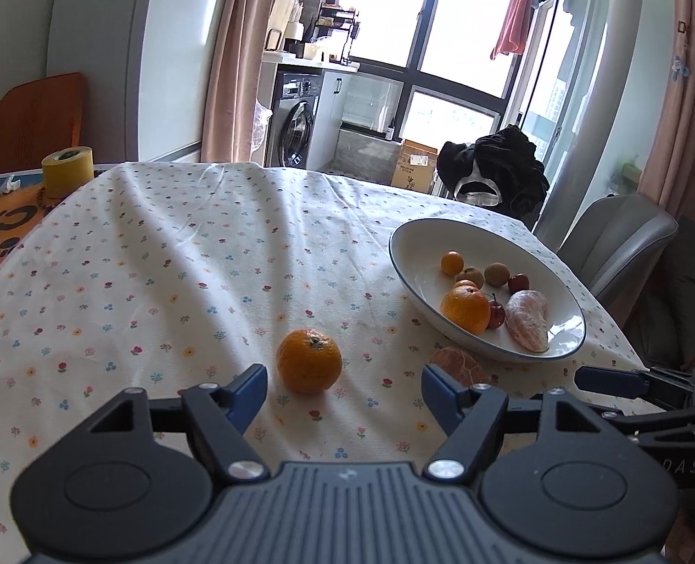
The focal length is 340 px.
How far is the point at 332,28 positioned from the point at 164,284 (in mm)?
2817

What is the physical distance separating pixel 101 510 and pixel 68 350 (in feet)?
0.639

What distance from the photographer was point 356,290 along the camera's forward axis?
0.952 ft

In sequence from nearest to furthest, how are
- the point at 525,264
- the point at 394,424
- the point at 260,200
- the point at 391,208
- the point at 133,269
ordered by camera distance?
1. the point at 394,424
2. the point at 133,269
3. the point at 525,264
4. the point at 260,200
5. the point at 391,208

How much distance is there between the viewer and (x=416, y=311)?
0.949 feet

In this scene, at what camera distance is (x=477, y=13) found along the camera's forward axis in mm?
1883

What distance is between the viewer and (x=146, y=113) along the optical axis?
741 millimetres

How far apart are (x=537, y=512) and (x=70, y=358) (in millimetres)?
248

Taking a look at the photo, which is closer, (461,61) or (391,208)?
(391,208)

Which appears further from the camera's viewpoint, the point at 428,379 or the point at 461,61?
the point at 461,61

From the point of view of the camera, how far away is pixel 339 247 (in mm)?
347

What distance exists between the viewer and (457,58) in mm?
2172

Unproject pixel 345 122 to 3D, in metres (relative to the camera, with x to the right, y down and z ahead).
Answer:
(-0.017, -1.367, 2.693)

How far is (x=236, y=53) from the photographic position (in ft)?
3.064

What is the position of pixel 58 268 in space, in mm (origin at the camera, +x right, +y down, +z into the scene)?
(-256, -14, 222)

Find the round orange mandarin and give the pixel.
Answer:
[309, 360]

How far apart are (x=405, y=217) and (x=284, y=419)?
0.337 meters

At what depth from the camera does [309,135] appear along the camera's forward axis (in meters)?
2.038
